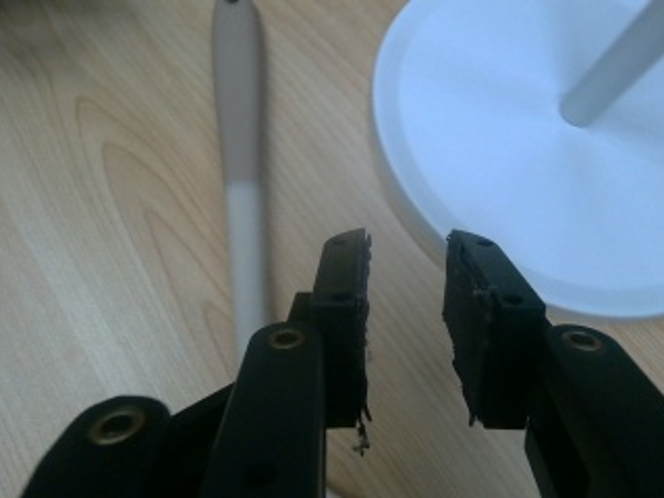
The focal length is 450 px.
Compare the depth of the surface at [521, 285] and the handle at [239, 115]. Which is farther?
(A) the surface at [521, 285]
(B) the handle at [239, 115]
B
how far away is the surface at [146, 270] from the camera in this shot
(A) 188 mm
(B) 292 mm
A
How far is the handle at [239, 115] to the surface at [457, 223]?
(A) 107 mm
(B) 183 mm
A
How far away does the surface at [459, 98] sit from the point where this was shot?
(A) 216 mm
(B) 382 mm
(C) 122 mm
A
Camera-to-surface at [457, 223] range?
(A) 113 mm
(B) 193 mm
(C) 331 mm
B
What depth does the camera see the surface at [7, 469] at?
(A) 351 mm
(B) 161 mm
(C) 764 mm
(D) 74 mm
B
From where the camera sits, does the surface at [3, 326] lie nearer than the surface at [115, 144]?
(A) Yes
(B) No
A
